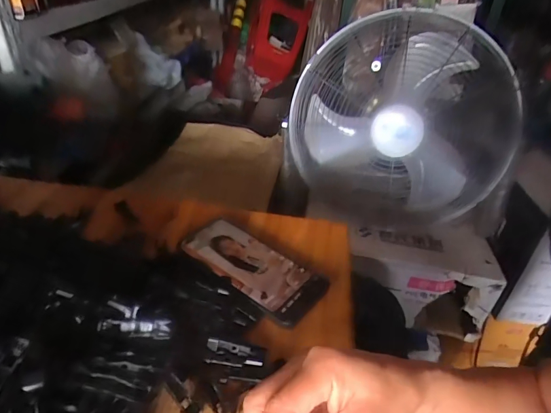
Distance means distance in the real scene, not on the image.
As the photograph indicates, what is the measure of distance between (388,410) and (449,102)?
670 mm

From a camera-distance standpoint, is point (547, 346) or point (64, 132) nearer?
point (547, 346)

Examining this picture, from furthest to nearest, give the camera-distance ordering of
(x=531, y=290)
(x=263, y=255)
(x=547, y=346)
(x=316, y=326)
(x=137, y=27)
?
(x=137, y=27) > (x=531, y=290) > (x=547, y=346) > (x=263, y=255) > (x=316, y=326)

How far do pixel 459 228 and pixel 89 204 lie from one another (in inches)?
28.45

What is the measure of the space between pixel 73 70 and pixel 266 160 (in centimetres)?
66.1

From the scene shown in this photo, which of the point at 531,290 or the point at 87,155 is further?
the point at 87,155

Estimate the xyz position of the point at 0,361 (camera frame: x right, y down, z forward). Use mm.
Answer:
(-162, 91, 237)

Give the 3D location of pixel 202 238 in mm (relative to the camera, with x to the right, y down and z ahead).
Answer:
(-83, 36, 462)

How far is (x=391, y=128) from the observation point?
0.76 metres

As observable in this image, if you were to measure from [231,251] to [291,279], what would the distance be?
7.8cm

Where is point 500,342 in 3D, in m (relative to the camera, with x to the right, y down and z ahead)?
(0.564, 0.340, 1.013)

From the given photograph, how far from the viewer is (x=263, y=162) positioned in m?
1.26

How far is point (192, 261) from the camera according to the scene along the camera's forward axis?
434 millimetres

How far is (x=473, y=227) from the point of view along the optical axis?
866 mm

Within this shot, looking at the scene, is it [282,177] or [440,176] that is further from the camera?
[282,177]

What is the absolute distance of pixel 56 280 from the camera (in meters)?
0.30

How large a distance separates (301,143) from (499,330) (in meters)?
0.67

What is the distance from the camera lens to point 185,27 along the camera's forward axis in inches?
99.30

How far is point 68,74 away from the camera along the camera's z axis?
1.23m

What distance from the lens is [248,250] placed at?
1.502 feet

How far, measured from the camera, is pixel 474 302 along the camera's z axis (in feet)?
2.82

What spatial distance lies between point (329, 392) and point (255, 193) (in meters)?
0.86

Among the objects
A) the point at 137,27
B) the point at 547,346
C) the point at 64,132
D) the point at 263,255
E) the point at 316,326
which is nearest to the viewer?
the point at 316,326
